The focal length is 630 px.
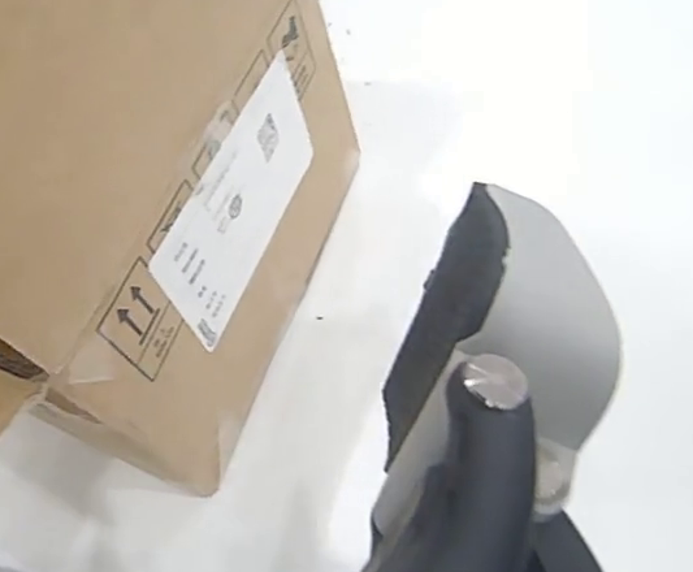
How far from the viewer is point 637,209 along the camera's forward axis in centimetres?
36.7

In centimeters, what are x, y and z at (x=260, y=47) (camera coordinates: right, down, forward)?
(-3.7, -10.3, 26.0)

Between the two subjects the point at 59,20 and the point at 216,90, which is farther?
the point at 216,90

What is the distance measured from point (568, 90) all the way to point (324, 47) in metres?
0.179

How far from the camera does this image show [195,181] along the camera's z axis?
0.240m

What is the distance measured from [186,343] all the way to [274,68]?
0.130 meters

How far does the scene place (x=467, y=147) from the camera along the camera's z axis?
1.343 feet

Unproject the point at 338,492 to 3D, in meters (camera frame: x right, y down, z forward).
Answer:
(-0.007, 0.100, 0.321)

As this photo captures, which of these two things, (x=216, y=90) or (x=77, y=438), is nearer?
(x=216, y=90)

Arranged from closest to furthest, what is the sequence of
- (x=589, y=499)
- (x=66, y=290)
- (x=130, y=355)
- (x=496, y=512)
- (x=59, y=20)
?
1. (x=496, y=512)
2. (x=59, y=20)
3. (x=66, y=290)
4. (x=130, y=355)
5. (x=589, y=499)

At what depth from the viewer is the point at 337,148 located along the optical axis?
369 millimetres

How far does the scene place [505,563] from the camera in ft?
0.240

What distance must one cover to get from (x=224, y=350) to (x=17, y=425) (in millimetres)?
170

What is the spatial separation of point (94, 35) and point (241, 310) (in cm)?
16.2

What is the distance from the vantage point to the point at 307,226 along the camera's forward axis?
355 mm

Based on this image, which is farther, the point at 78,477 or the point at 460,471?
the point at 78,477

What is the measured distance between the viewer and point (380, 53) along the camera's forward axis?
470mm

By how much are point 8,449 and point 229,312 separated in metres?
0.187

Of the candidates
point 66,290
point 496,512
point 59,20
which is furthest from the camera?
point 66,290

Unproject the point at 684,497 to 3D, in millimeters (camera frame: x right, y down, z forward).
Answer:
(137, 87, 297)

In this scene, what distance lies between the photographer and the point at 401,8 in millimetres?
493

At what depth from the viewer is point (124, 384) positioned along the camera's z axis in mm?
234

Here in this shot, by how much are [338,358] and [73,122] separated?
216 mm
